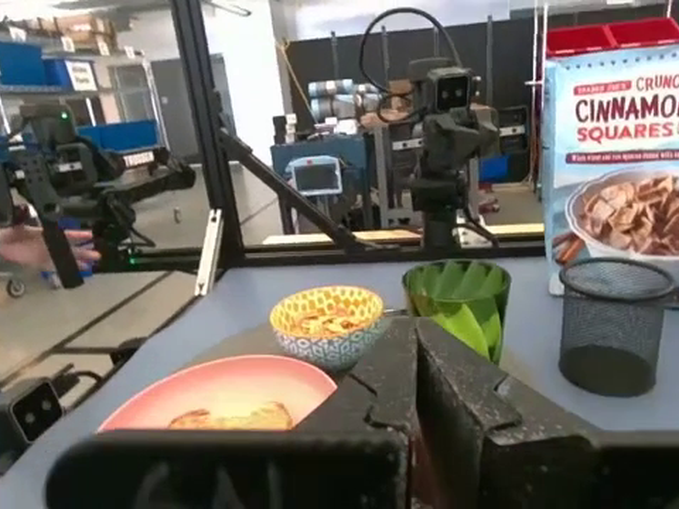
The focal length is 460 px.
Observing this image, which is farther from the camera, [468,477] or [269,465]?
[468,477]

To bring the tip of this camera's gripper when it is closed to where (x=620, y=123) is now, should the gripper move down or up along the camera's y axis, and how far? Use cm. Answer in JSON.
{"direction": "up", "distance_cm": 16.3}

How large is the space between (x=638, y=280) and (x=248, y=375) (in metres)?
0.37

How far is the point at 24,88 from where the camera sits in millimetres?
3288

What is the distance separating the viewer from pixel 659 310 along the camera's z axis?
359 mm

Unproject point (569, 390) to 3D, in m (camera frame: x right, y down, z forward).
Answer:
(0.204, 0.121, 0.390)

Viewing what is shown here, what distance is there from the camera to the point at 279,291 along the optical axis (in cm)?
67.9

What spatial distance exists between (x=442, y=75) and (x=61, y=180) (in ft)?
1.93

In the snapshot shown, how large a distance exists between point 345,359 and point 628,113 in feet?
1.32

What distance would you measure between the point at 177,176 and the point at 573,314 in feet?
2.92

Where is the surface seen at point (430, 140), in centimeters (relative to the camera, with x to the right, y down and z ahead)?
(10.9, -13.5, 53.7)

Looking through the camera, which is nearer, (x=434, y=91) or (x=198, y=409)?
(x=198, y=409)

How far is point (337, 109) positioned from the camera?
9.344 ft

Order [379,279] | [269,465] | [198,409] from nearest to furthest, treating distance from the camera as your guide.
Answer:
[269,465]
[198,409]
[379,279]

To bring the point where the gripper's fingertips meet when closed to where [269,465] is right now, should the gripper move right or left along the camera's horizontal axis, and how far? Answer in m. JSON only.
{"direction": "left", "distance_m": 0.022}

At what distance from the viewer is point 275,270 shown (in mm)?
769

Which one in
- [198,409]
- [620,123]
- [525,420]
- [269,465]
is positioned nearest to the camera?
[269,465]

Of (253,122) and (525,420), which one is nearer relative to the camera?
(525,420)

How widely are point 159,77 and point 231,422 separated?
493.9 centimetres

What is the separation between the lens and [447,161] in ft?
1.75

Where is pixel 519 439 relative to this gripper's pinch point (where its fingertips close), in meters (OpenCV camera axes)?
(0.005, 0.003, -0.056)

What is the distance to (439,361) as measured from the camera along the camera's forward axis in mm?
79

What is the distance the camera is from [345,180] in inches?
113.15

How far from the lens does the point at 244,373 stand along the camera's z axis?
0.43 meters

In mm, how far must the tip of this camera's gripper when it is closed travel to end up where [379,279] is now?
578

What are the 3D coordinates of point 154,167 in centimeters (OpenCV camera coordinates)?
(-40.8, -19.3, 103.4)

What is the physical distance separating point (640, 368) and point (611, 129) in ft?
0.88
